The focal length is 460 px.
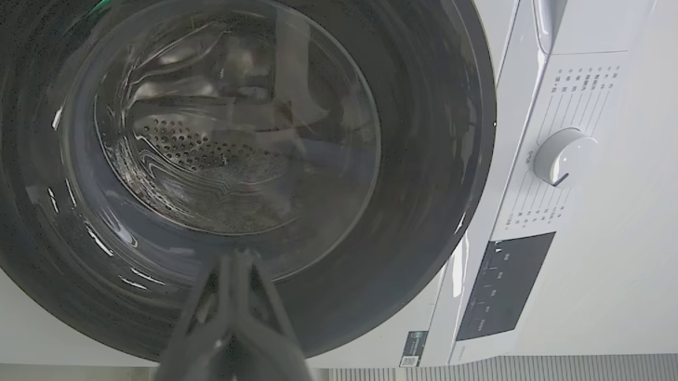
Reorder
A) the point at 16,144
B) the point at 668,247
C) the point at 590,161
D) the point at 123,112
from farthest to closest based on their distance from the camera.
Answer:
the point at 668,247 → the point at 590,161 → the point at 123,112 → the point at 16,144

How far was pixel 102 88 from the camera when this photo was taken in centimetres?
42.6

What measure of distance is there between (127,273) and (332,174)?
249mm

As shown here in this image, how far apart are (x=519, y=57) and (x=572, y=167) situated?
5.46 inches

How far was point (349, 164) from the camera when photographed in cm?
48.6

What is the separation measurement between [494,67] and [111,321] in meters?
0.47

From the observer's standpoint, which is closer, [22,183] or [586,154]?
[22,183]

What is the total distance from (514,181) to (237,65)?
0.31 meters

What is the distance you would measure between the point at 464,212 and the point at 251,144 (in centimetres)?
22.5

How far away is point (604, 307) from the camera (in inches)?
27.11

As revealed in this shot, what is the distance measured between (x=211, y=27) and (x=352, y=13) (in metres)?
0.13

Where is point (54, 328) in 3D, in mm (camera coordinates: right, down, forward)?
(-359, 174, 513)

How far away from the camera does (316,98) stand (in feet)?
1.51

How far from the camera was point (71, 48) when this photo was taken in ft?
1.22

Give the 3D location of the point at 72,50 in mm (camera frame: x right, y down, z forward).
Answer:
(-231, -124, 373)

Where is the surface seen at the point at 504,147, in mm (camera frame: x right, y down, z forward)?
(161, -42, 497)

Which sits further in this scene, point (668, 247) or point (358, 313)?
point (668, 247)

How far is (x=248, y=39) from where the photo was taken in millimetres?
431

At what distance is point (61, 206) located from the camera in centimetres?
42.1

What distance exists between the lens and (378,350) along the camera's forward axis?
59.9 centimetres

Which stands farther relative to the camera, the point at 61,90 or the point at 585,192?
the point at 585,192

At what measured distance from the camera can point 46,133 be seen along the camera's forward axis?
395 millimetres

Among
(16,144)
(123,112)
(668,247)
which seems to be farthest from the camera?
(668,247)
